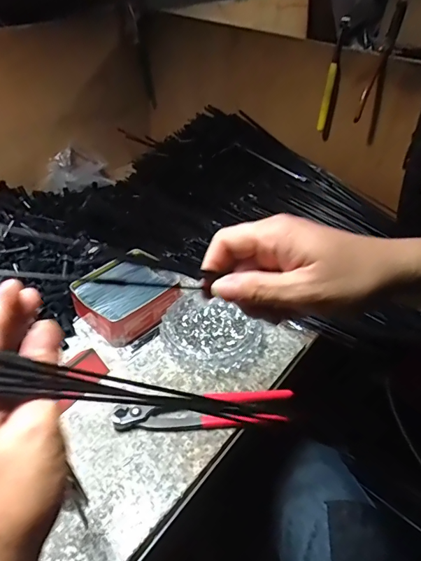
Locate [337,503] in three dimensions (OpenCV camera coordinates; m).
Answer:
(0.163, 0.287, 0.533)

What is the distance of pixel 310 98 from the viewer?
71.4cm

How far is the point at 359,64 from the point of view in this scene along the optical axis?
2.120 feet

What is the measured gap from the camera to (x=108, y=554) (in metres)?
0.359

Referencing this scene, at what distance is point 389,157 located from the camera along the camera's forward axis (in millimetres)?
680

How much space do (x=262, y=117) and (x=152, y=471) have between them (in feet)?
2.185

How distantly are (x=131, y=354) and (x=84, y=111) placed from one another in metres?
0.560

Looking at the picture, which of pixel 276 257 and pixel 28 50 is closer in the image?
pixel 276 257

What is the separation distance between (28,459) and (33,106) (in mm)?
747

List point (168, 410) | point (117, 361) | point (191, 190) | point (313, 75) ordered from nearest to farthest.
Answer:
point (168, 410)
point (117, 361)
point (313, 75)
point (191, 190)

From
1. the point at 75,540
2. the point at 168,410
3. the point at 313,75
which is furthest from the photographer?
the point at 313,75

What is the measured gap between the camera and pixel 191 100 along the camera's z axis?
0.889 m

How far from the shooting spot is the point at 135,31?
845 millimetres

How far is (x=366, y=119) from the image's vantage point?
675mm

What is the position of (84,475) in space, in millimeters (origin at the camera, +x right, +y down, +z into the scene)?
(-124, 192, 410)

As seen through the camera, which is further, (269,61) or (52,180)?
(52,180)

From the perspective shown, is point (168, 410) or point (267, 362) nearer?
point (168, 410)

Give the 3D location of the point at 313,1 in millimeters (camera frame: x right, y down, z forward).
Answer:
(334, -906, 1347)

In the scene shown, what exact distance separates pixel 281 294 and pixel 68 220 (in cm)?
60.2

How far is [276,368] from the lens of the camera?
1.691ft

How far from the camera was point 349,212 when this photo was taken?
0.730 m

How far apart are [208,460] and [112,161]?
0.689 meters

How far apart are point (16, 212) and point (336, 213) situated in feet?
1.820
